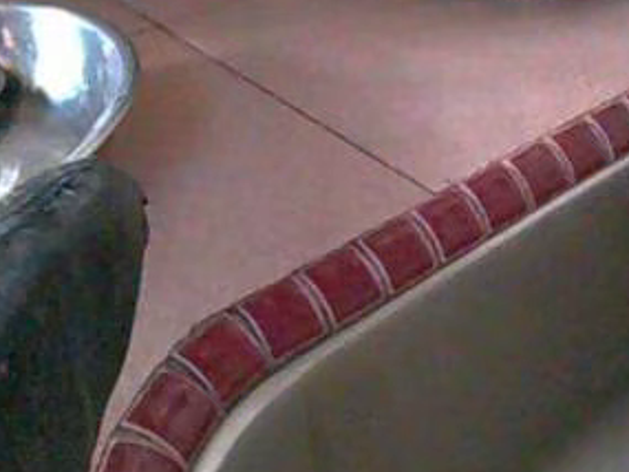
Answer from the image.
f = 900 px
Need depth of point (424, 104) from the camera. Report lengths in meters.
0.30 m
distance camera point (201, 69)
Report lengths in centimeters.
34 cm
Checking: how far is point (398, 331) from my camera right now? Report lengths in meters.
0.24 m
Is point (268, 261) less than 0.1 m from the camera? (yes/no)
no
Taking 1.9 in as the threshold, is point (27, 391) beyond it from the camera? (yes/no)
yes
